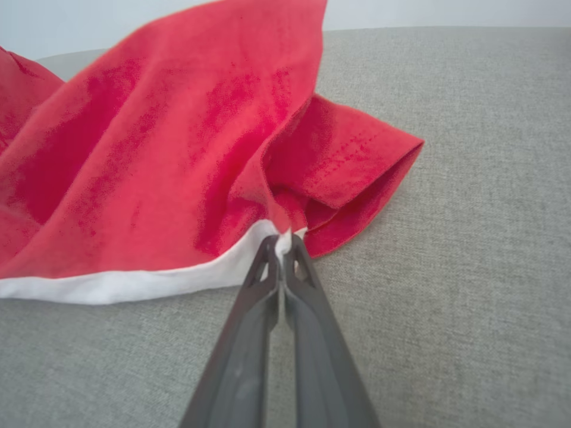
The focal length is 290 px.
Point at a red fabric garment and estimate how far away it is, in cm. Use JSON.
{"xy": [113, 171], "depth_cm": 11.7}
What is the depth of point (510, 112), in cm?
16.9
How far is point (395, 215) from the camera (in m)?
0.137
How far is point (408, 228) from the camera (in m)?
0.132
